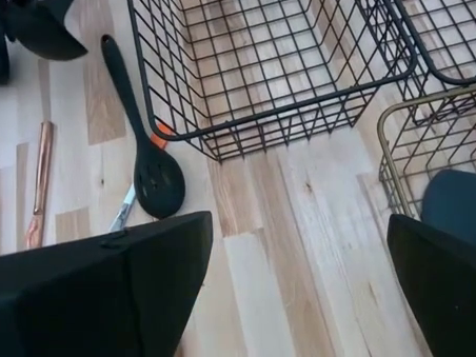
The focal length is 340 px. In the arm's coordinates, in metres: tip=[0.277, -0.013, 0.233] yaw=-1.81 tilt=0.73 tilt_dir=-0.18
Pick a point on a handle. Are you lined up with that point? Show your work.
Handle: pixel (115, 63)
Going straight down, the gripper lands at: (292, 279)
Gap right in the image ≈ -0.221 m
Gap up in the image ≈ 0.261 m
Image right, in the arm's axes = (cos(yaw), sin(yaw)) = (cos(-1.81), sin(-1.81)) = (-0.237, -0.972)
Image up, in the arm's axes = (-sin(yaw), cos(yaw)) = (0.972, -0.237)
Move = gap right * image right + gap up * image up = -0.221 * (-0.237, -0.972) + 0.261 * (0.972, -0.237) = (0.306, 0.153) m
Target = tip + move = (0.277, -0.013) + (0.306, 0.153) = (0.583, 0.140) m
Length of the move = sqrt(0.306^2 + 0.153^2) = 0.342 m
Lined up (within 0.02 m)? 0.342 >= 0.02, so no
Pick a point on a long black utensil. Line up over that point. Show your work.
Long black utensil: pixel (157, 177)
Going straight down, the gripper lands at: (292, 279)
Gap right in the image ≈ -0.145 m
Gap up in the image ≈ 0.105 m
Image right, in the arm's axes = (cos(yaw), sin(yaw)) = (cos(-1.81), sin(-1.81)) = (-0.237, -0.972)
Image up, in the arm's axes = (-sin(yaw), cos(yaw)) = (0.972, -0.237)
Move = gap right * image right + gap up * image up = -0.145 * (-0.237, -0.972) + 0.105 * (0.972, -0.237) = (0.136, 0.116) m
Target = tip + move = (0.277, -0.013) + (0.136, 0.116) = (0.413, 0.103) m
Length of the move = sqrt(0.136^2 + 0.116^2) = 0.179 m
Lined up before the move (within 0.02 m)? 0.179 >= 0.02, so no
